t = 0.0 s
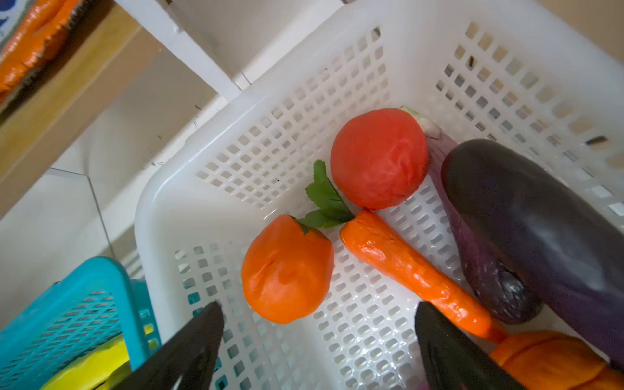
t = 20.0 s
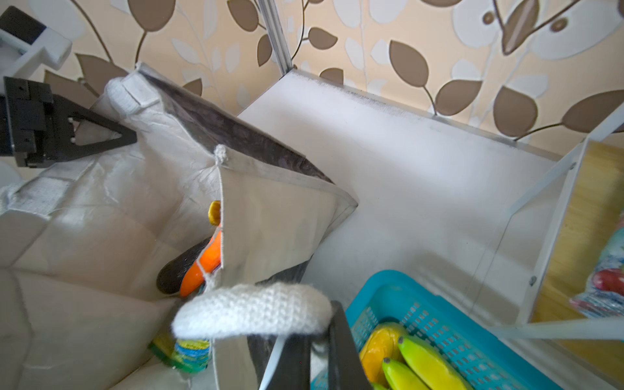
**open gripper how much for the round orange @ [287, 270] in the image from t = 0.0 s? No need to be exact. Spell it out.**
Sixty-seven millimetres

